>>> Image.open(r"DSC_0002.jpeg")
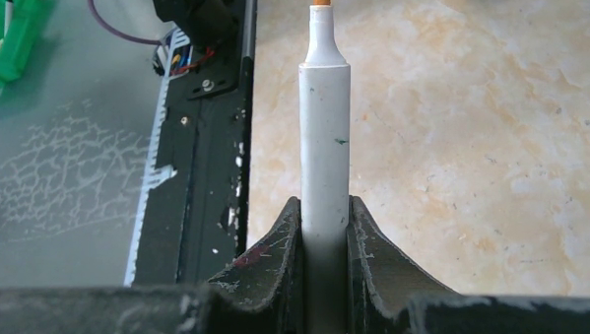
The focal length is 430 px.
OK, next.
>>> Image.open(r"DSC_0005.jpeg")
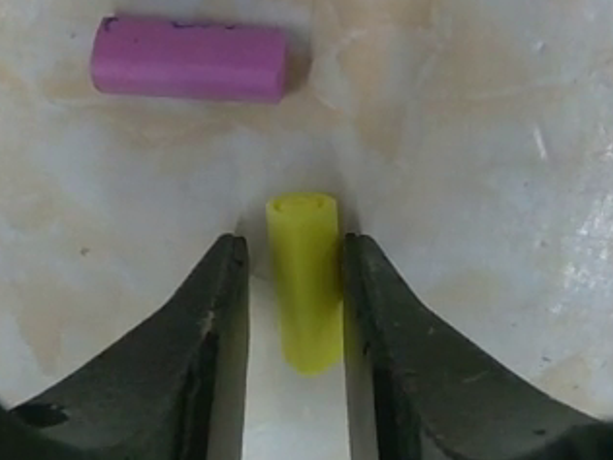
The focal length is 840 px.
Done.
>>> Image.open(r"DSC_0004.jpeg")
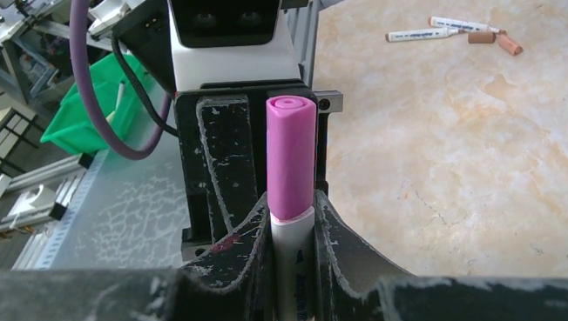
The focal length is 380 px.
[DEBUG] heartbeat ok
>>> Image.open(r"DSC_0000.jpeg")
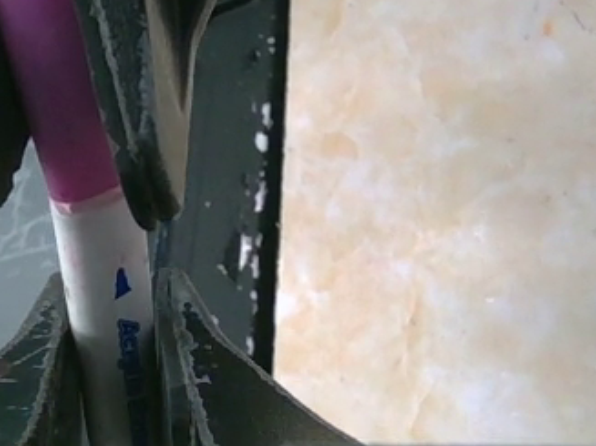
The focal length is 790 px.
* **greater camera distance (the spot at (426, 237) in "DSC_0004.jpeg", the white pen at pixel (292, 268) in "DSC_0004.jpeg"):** spot at (426, 237) in "DSC_0004.jpeg"
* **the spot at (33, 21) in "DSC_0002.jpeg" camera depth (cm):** 77
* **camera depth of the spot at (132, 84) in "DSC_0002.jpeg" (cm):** 59
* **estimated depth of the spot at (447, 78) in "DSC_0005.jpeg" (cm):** 14
